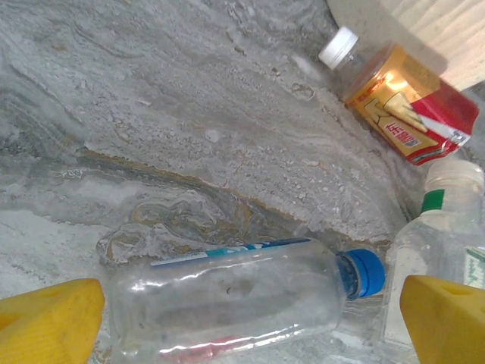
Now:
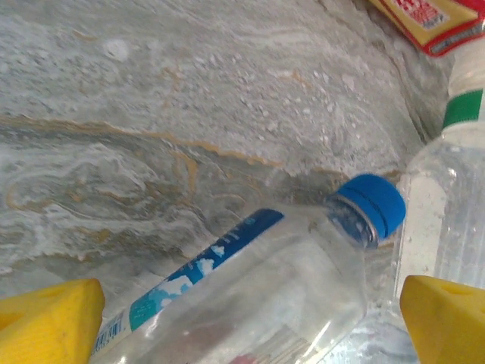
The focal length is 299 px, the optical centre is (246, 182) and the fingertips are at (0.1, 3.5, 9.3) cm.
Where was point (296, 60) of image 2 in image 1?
[321, 155]
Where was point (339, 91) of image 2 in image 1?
[348, 179]
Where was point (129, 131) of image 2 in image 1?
[212, 185]
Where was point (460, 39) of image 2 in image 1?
[429, 156]
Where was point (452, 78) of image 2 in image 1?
[427, 180]
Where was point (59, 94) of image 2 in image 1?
[176, 157]
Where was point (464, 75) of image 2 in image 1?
[434, 179]
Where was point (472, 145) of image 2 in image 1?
[437, 225]
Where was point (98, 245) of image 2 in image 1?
[181, 255]
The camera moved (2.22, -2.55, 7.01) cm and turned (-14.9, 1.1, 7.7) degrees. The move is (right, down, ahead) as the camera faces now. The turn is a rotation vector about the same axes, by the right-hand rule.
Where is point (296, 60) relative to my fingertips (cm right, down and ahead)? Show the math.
Match in image 1: (321, 155)
Lens distortion: small
Corrected for the turn = (321, 155) rotated by (14.9, -1.1, -7.7) degrees = (310, 63)
Parallax in x = 310 − 296 = 14 px
Pixels from centre = 310 − 246 = 64 px
Depth = (focal length × move right − pixels from centre × move ahead) / parallax = (299 × 2.22 − 64 × 7.01) / 14 = (663.78 − 448.64) / 14 = 215.14 / 14 = 15.4 cm
Right of the camera = (x − centre x) × depth / focal length = (296 − 246) × 15.4 / 299 = 2.6 cm
Down from the camera = (y − centre y) × depth / focal length = (60 − 182) × 15.4 / 299 = -6.3 cm
Offset = (right, down, depth) − fingertips = (2.6, -6.3, 15.4) − (0.1, 3.5, 9.3) = (2.5, -9.8, 6.1) cm
Is that point where the fingertips would close? no
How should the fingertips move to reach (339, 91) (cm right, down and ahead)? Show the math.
Match in image 1: (348, 179)
Lens distortion: small
Corrected for the turn = (348, 179) rotated by (14.9, -1.1, -7.7) degrees = (339, 86)
Parallax in y = 86 − 91 = -5 px, too small to triangulate
Depth by eye ≈ 17.1 cm
Right of the camera = (x − centre x) × depth / focal length = (339 − 246) × 17.1 / 299 = 5.3 cm
Down from the camera = (y − centre y) × depth / focal length = (91 − 182) × 17.1 / 299 = -5.2 cm
Offset = (right, down, depth) − fingertips = (5.3, -5.2, 17.1) − (0.1, 3.5, 9.3) = (5.2, -8.7, 7.8) cm
Is that point where the fingertips would close? no
